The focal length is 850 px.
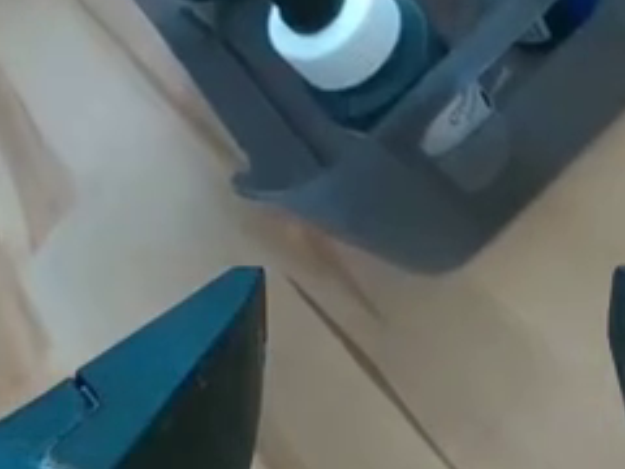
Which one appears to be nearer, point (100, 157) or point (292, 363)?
point (292, 363)

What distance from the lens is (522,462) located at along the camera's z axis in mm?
225

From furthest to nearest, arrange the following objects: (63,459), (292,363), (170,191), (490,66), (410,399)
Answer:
1. (170,191)
2. (292,363)
3. (410,399)
4. (490,66)
5. (63,459)

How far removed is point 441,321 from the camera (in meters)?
0.254

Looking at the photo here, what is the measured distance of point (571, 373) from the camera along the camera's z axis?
0.226 metres

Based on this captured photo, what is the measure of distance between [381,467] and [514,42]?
0.126 m

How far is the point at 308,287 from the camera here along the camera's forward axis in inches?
11.26

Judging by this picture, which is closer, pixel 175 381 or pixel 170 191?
pixel 175 381

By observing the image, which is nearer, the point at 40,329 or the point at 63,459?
the point at 63,459

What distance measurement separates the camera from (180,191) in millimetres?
338

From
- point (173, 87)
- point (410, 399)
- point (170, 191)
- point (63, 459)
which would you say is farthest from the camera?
point (173, 87)

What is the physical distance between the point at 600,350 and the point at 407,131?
85 millimetres

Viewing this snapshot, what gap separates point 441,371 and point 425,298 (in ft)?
0.078

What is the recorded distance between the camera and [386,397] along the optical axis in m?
0.255

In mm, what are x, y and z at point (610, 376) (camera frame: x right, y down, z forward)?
(79, 37, 220)

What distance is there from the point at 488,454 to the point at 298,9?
0.130 m

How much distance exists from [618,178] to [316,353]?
10.8 centimetres

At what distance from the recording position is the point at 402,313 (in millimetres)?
262

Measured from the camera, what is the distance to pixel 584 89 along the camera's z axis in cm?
22.2

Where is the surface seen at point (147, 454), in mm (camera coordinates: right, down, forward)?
(-12, 16, 66)

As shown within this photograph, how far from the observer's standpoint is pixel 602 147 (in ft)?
0.805

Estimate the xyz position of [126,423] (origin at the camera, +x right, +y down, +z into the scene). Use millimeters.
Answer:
(-14, 14, 68)
